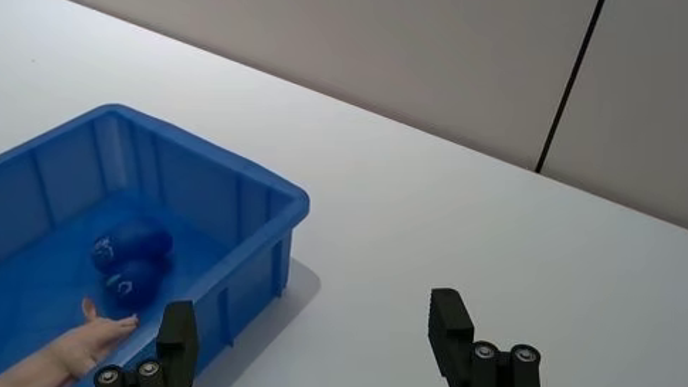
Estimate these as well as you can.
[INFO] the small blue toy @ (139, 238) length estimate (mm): 47
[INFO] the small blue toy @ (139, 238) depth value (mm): 332
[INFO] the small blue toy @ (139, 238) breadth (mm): 23
